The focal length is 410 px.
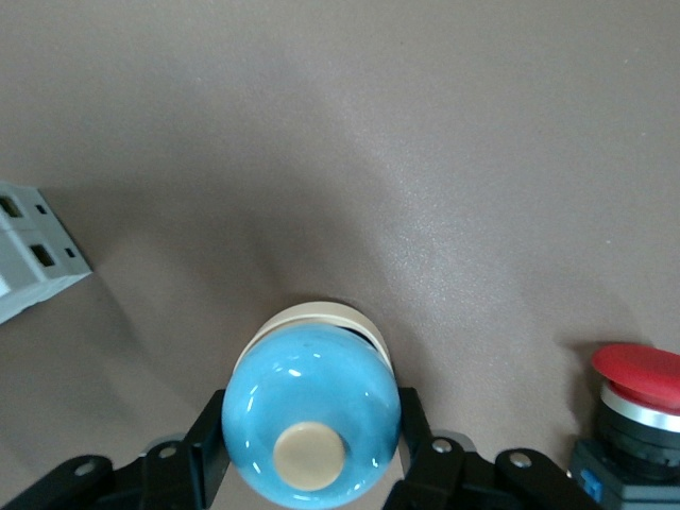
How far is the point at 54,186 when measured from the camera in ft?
0.472

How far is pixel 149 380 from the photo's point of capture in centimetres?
15.2

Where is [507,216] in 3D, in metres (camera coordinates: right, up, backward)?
(0.061, 0.015, -0.152)

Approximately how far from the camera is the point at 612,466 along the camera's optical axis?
0.143m

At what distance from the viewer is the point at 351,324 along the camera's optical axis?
0.472 feet

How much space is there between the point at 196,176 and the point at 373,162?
0.063 m

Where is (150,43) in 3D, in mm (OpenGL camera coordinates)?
(-66, 73, -140)

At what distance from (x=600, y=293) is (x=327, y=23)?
142 mm

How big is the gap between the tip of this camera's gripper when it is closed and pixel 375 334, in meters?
0.042

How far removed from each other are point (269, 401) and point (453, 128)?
4.36 inches

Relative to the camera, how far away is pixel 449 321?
155 mm

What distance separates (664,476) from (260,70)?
19.5 cm

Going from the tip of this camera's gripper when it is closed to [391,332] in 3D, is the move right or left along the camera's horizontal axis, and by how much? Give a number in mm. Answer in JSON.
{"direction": "right", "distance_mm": 29}

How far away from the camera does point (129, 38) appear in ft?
0.458

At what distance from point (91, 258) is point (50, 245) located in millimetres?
16

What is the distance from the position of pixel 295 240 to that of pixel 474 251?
0.216ft

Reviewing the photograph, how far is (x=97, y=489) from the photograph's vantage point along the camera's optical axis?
10.0cm

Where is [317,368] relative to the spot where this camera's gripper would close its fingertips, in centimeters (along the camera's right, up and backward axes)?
(0.3, 2.7, 4.3)

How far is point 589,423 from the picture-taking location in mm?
161

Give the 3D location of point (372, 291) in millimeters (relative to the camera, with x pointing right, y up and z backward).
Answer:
(11, -13, -152)

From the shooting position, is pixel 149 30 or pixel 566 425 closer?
pixel 149 30

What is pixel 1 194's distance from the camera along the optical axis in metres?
0.125
